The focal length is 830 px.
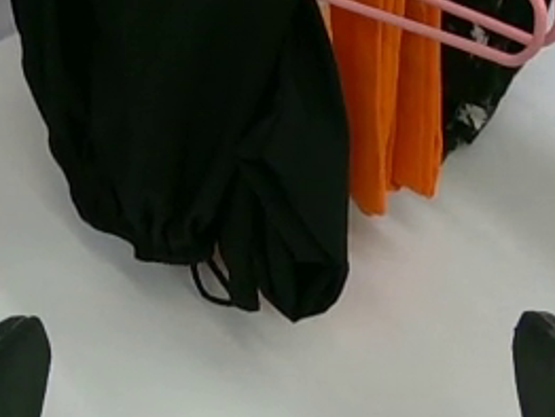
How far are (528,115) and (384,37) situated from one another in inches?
11.92

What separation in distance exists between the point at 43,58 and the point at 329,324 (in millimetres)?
275

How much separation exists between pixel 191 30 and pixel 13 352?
0.301 meters

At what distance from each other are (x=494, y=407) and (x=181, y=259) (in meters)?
0.242

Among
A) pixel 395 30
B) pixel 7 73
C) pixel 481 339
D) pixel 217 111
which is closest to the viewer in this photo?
pixel 217 111

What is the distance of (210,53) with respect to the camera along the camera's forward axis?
0.409 m

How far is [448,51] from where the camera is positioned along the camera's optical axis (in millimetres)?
640

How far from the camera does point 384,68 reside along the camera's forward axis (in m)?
0.497

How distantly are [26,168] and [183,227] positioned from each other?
0.819 feet

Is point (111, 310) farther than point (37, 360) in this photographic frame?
Yes

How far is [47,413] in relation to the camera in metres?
0.570

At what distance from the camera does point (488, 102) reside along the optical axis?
2.236 ft

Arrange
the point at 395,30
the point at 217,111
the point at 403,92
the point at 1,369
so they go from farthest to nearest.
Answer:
the point at 403,92, the point at 395,30, the point at 217,111, the point at 1,369

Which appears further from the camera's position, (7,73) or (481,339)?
(7,73)

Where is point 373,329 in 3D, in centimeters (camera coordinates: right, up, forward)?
(7.1, -8.9, 61.1)

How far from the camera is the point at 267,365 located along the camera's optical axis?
593 mm

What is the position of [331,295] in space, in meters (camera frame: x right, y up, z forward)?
(0.033, -0.054, 0.511)

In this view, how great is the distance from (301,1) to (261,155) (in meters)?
0.080

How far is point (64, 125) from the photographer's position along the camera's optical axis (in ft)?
1.728

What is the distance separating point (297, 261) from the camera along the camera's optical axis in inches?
19.12

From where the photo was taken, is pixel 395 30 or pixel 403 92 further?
pixel 403 92

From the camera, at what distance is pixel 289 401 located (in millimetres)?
578

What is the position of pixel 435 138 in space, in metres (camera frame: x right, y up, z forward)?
(0.108, 0.048, 0.570)
